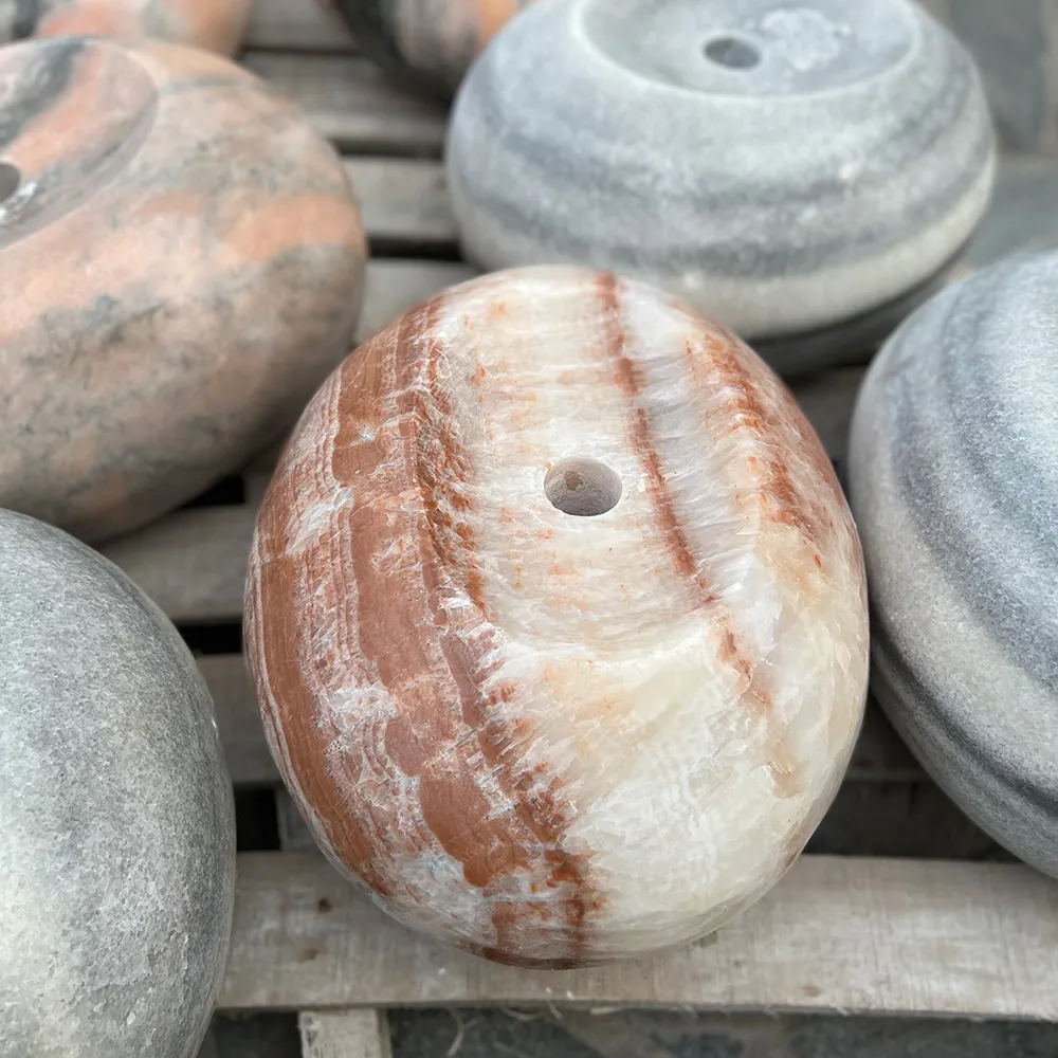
**Question:** I need to know which of the spot at pixel (254,338) and the egg shaped stone at (558,621) is farther from the camera.
**Answer:** the spot at pixel (254,338)

**Question:** Give me the depth of the drilled hole in stone at (582,488).
**Answer:** approximately 1.005 m

**Question:** Tell me how far into the scene the spot at pixel (826,677) sits, measured from the camera.
**Answer:** approximately 0.918 m

